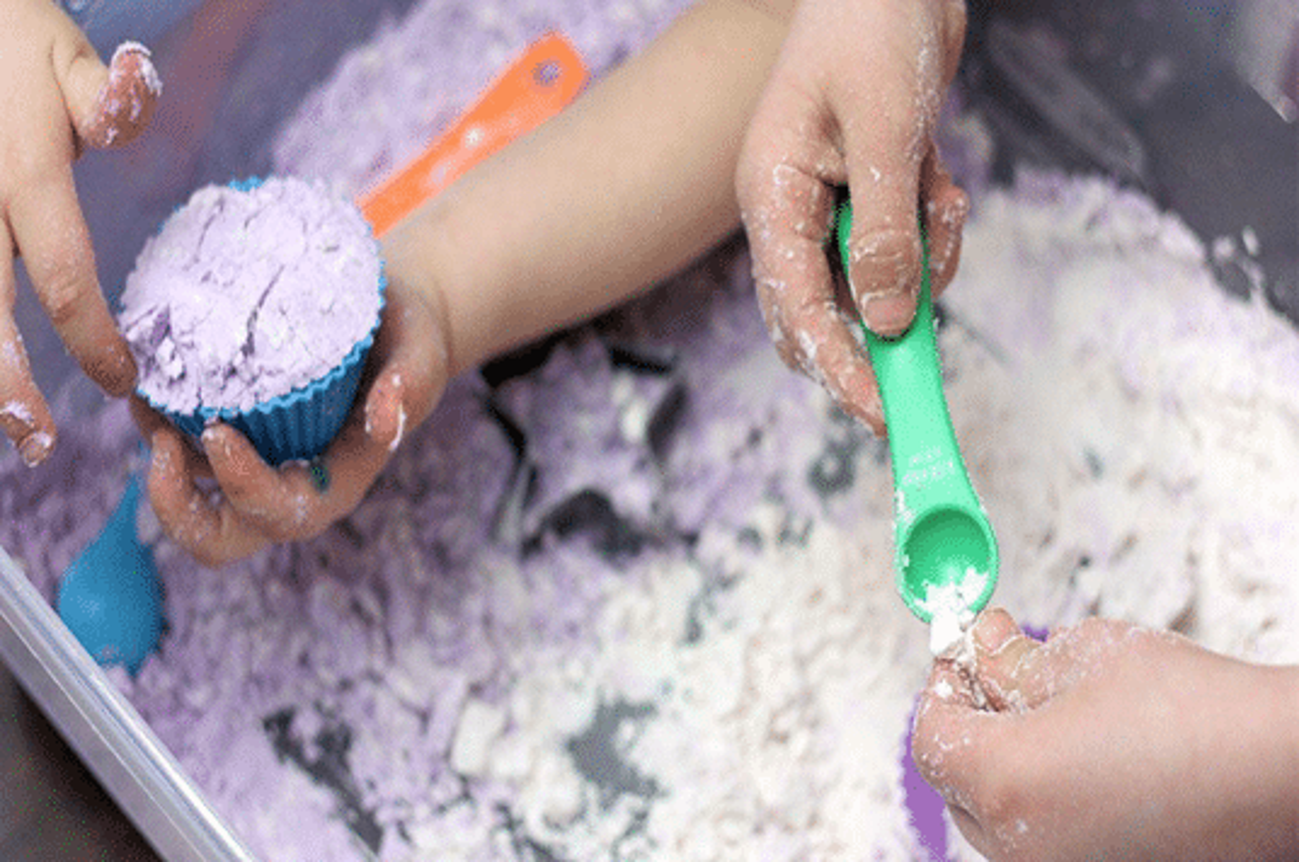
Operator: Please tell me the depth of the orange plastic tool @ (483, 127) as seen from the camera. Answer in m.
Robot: 0.650 m
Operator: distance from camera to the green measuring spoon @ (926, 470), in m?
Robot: 0.479 m
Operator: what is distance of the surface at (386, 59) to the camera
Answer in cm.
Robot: 67.0 cm
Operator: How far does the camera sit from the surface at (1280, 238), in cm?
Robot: 62.7 cm
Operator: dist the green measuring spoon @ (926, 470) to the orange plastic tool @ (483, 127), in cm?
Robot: 23.3 cm
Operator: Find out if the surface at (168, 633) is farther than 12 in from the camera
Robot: Yes
